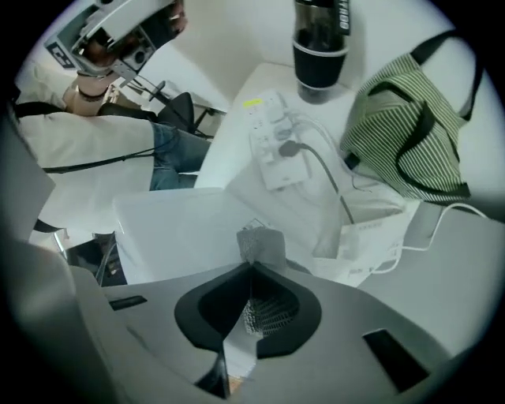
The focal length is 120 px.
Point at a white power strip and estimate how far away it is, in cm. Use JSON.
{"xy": [271, 124], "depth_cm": 22.6}
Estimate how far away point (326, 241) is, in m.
0.243
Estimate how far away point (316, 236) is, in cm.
25.0
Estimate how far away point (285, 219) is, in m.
0.273
